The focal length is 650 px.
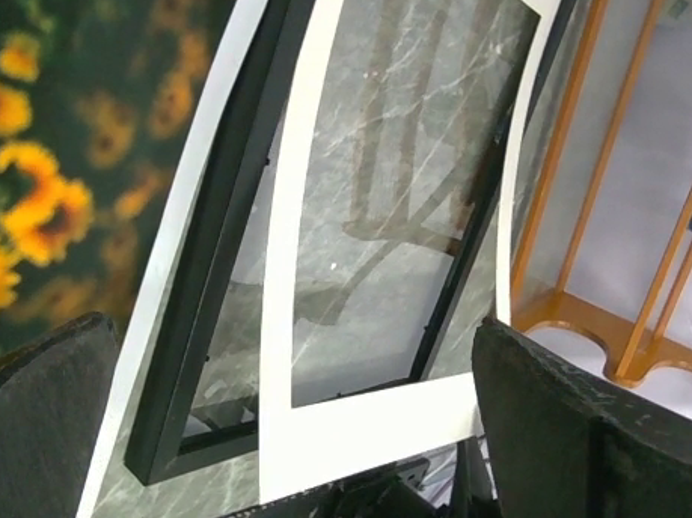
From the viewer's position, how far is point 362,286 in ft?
1.796

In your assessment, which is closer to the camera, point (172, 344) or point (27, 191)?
point (27, 191)

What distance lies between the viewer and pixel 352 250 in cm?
51.4

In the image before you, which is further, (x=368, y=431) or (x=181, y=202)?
(x=368, y=431)

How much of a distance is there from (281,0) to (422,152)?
0.229 meters

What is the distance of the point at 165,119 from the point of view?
1.073 feet

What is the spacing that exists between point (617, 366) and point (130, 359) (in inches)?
23.62

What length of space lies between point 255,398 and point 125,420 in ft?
0.380

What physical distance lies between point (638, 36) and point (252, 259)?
23.22 inches

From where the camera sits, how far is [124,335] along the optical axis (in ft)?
1.193

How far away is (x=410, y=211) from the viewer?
0.558 meters

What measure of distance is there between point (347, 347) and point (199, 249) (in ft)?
0.772

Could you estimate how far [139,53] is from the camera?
0.301 m

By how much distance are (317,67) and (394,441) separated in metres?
0.261

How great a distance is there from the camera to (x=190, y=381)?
15.35 inches

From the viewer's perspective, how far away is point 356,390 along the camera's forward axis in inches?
23.62

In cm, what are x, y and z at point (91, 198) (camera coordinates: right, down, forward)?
(-12.5, -3.0, 31.3)

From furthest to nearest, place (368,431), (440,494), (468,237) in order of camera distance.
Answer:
(440,494), (468,237), (368,431)

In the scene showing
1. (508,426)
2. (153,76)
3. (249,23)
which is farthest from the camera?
(249,23)

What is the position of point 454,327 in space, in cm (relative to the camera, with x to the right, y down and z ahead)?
(12.0, 7.6, 73.5)

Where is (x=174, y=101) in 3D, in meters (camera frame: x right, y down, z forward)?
(-0.088, -0.080, 0.327)

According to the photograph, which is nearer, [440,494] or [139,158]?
[139,158]

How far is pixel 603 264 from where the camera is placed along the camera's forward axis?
0.892 metres
